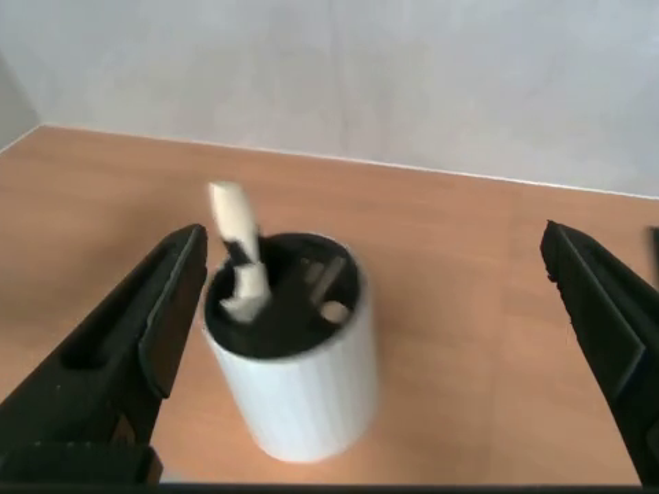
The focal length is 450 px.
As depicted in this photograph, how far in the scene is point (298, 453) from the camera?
0.471 m

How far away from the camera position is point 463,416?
0.504 metres

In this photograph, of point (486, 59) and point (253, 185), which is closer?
point (486, 59)

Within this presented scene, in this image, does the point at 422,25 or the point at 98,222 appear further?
the point at 98,222

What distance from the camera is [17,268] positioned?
0.815 metres

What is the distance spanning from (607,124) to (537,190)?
0.146m

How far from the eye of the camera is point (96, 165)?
98.1cm

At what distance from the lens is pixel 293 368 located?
360 mm

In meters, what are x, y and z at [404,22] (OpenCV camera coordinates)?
(0.109, -0.328, 0.647)

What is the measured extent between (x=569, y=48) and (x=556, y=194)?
23.6 centimetres

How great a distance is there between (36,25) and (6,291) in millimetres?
554

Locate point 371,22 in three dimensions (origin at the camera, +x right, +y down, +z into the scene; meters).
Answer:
(0.062, -0.337, 0.665)

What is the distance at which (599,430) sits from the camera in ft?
1.550

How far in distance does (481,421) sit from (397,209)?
1.251 feet

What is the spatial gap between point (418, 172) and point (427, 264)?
0.212m

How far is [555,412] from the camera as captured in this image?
494 mm

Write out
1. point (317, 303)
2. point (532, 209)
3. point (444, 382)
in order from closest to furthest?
1. point (317, 303)
2. point (444, 382)
3. point (532, 209)

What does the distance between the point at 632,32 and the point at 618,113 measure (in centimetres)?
11.3

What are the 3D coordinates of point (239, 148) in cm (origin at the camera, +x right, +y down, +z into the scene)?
(-19.0, -20.7, 94.9)

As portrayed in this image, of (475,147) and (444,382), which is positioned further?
(475,147)

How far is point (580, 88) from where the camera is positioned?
618 mm

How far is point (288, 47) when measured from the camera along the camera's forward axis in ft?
2.437

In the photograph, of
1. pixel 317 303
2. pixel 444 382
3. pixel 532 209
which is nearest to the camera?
pixel 317 303
